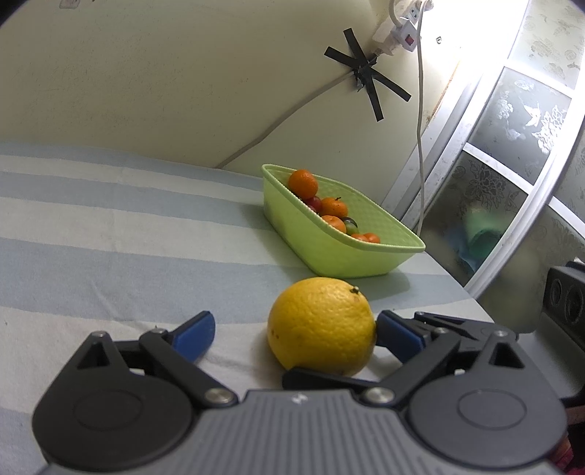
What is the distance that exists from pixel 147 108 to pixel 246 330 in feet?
1.116

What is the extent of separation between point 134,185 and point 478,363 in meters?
0.315

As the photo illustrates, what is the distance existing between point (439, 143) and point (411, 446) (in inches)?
26.78

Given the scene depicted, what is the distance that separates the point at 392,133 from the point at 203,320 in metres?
0.565

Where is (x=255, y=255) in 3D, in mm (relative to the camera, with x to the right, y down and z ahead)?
(-38, 4, 242)

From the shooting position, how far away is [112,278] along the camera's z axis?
147 millimetres

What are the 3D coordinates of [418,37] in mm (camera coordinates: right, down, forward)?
(207, -367, 329)

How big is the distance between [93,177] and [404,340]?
0.318m

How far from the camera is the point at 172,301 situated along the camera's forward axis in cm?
15.9

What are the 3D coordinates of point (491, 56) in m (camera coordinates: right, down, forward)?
(0.489, -0.493, 0.422)

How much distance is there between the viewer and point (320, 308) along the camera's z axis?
134mm

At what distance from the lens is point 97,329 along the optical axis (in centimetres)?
11.5

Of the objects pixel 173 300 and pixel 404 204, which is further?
pixel 404 204

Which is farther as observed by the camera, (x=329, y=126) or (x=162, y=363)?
(x=329, y=126)

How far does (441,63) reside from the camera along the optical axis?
1.497 feet

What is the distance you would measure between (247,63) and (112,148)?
236mm

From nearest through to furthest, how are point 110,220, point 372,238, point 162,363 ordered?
point 162,363 < point 110,220 < point 372,238

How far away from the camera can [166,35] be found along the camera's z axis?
0.248 m

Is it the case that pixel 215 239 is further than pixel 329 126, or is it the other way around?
pixel 329 126

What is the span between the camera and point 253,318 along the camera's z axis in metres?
0.179

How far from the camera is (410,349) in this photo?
0.108 m

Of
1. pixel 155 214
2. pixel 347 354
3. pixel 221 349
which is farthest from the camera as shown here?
pixel 155 214

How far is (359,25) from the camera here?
34.4 centimetres
